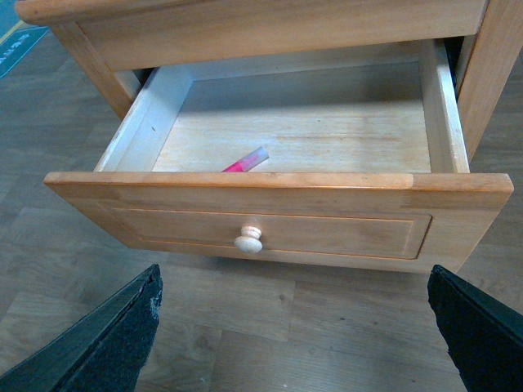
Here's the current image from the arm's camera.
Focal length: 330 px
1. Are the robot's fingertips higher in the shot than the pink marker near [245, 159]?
no
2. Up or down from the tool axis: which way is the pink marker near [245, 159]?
down
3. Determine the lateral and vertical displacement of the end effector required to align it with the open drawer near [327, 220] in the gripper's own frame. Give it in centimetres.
right by 4.3, down by 7.2
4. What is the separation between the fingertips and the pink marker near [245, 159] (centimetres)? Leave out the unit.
30.0
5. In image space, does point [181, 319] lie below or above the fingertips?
below
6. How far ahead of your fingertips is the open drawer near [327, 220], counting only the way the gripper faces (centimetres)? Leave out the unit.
13.9
